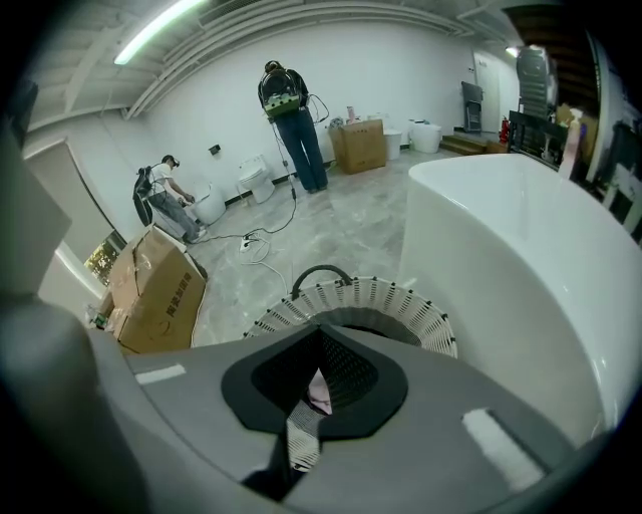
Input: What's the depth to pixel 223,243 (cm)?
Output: 155.5cm
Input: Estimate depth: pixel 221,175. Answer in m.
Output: 2.284m
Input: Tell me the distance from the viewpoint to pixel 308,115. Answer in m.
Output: 1.207m
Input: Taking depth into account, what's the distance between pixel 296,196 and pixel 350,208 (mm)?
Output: 860mm
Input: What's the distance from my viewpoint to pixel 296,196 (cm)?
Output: 185.8cm
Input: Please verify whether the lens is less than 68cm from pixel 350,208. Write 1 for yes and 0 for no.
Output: 0
